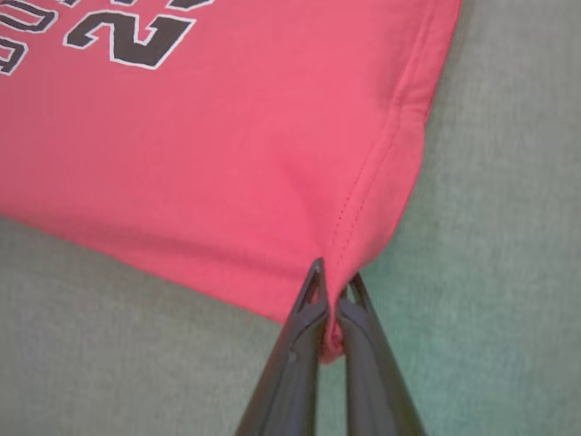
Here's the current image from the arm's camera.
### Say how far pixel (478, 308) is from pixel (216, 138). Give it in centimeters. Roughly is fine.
16 cm.

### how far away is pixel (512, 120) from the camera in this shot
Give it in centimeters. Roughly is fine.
16 cm.

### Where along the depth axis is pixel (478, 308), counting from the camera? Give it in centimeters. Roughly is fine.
14 cm.

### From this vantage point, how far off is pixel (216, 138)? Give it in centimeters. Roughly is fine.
16 cm.

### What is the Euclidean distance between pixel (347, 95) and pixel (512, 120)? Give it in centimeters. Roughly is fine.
10 cm.

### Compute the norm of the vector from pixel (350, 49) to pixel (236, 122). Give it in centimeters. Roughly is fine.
7 cm.

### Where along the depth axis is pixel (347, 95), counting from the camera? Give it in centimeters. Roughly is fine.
14 cm.

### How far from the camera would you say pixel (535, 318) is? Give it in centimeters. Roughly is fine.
13 cm.

